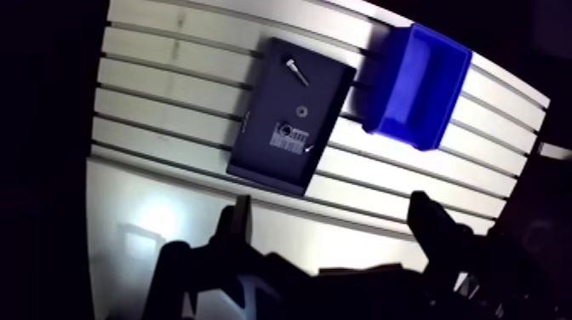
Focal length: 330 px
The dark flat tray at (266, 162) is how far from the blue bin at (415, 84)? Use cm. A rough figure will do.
About 26cm
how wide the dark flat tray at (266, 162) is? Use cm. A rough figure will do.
About 13cm
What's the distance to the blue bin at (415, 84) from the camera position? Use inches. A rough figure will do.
About 18in
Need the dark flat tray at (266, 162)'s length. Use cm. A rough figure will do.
About 21cm
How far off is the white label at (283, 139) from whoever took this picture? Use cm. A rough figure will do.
About 49cm
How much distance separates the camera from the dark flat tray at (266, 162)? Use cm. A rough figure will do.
About 50cm
